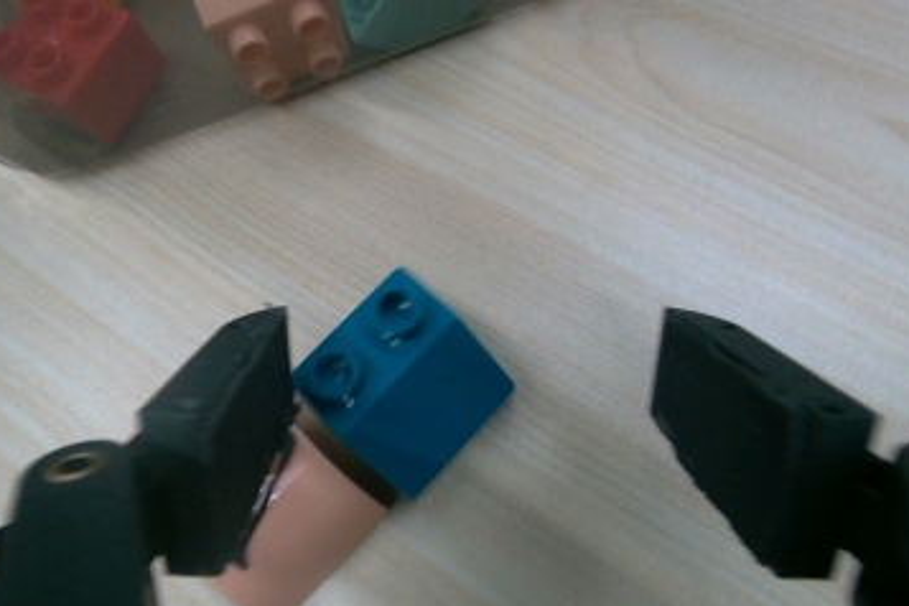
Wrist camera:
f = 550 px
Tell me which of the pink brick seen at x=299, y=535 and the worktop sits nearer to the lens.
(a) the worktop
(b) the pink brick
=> (b) the pink brick
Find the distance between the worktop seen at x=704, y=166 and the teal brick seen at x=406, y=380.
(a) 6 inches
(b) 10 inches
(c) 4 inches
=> (c) 4 inches
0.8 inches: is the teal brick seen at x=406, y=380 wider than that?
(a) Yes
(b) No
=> (a) Yes
